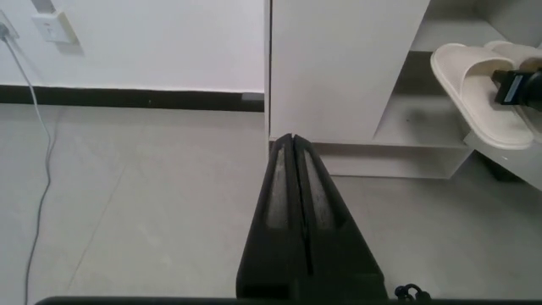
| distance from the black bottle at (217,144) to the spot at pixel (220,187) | not in this picture |
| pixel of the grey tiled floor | (127,221) |
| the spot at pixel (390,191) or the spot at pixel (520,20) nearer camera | the spot at pixel (520,20) |
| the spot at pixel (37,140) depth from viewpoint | 77.3 cm |
